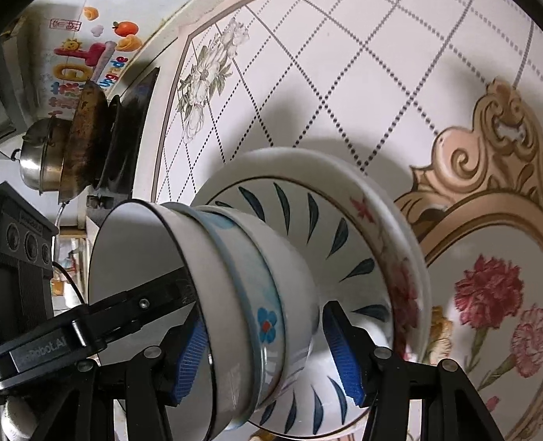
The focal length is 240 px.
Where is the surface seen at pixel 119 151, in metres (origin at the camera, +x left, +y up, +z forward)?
(0.321, 0.155, 0.432)

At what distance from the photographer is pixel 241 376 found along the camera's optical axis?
0.06 m

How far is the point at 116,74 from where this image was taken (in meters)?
0.51

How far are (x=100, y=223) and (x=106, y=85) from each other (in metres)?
0.46

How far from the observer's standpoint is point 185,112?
0.980 ft

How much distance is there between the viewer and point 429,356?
0.354 ft

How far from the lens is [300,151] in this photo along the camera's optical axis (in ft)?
0.42

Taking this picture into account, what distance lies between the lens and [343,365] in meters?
0.08

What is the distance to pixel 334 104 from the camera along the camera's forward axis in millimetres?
161

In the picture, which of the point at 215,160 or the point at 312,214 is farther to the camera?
the point at 215,160

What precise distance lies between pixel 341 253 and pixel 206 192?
0.11 meters

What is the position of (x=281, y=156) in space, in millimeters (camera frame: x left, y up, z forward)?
(-6, 36, 136)

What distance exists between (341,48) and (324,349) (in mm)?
221

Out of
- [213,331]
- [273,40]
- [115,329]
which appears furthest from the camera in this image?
[273,40]

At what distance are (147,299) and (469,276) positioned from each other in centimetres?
16.9

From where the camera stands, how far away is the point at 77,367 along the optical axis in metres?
0.05

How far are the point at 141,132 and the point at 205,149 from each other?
0.26 m

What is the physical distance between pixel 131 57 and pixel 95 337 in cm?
65.9

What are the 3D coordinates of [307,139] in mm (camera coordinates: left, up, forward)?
(-27, 62, 175)

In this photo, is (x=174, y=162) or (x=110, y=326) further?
(x=174, y=162)

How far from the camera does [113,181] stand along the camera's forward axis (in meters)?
0.47

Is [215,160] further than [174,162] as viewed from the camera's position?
No

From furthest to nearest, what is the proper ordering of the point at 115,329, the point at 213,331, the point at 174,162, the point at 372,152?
the point at 174,162, the point at 372,152, the point at 115,329, the point at 213,331
